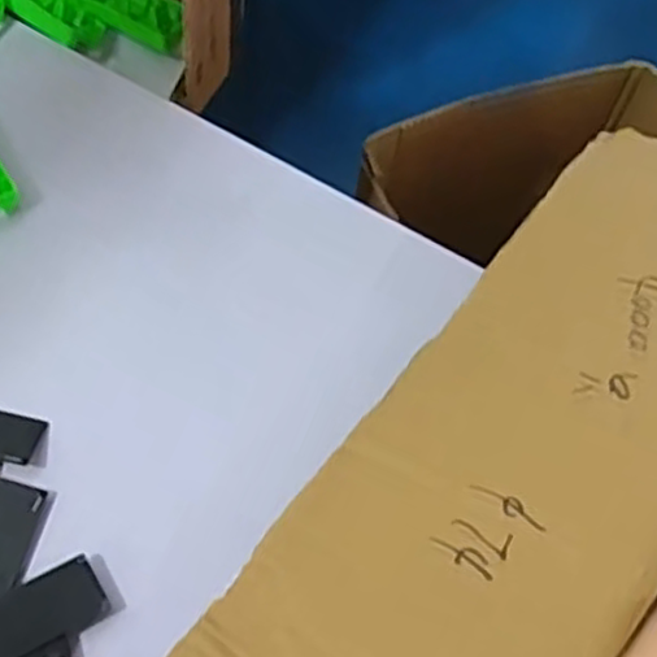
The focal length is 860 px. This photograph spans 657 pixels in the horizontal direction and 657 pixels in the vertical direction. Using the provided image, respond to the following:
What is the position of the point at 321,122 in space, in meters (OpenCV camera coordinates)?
(-0.015, -0.339, 1.515)

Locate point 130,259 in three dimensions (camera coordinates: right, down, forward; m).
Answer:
(-0.112, -0.038, 0.490)

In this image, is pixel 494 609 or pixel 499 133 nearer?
pixel 494 609

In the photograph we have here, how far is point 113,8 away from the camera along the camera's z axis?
597mm

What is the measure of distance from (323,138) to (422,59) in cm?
26.9

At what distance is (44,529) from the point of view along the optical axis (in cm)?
40.5

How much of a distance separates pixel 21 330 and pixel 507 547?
0.928 feet

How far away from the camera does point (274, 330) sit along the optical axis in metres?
0.483

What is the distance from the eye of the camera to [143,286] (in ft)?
1.588

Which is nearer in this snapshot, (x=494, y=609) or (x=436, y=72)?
(x=494, y=609)

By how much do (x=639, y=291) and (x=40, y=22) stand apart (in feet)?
1.282

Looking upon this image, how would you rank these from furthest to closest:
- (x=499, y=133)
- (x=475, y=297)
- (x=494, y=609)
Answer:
(x=499, y=133) → (x=475, y=297) → (x=494, y=609)

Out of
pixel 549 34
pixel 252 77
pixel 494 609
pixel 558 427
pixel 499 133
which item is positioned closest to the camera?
pixel 494 609

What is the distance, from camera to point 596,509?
0.345 metres

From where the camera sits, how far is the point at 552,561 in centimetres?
33.5

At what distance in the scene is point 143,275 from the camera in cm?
48.7

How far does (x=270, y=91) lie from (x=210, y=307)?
108.6cm

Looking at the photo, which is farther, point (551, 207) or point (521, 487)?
point (551, 207)

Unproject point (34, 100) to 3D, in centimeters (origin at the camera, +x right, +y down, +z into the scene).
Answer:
(-17.7, -13.5, 53.1)

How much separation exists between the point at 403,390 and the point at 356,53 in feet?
4.236

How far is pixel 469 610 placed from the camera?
331 mm

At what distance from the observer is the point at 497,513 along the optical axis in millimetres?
356

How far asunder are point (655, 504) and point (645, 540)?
0.054 feet
